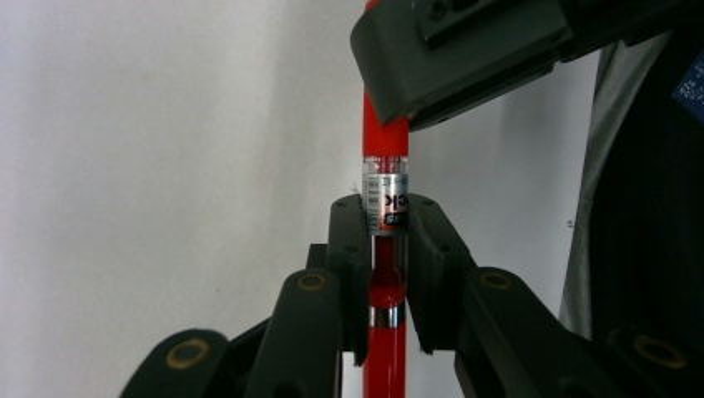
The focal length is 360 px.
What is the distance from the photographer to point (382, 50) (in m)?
0.08

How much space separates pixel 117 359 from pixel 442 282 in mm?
145

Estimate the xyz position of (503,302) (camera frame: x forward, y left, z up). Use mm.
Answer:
(64, -27, -18)

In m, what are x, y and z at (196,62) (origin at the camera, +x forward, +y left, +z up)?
(0.148, 0.064, 0.057)

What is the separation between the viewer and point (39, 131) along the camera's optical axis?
0.15m

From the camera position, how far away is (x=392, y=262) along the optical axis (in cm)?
9.2

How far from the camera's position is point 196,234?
0.487ft

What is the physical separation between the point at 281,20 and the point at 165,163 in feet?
0.25

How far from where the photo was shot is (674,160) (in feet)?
0.79

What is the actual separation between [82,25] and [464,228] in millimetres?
179

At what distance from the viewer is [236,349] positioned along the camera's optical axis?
0.209 feet

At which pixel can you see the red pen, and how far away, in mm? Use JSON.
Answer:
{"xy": [386, 249], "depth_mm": 92}

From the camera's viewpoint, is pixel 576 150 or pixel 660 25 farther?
pixel 576 150

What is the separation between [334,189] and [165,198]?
7.0cm

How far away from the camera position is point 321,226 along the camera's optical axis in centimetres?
15.0

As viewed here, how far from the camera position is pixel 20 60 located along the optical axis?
14.6cm

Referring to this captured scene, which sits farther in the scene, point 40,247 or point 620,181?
point 620,181

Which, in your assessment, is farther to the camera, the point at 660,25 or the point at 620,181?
the point at 620,181
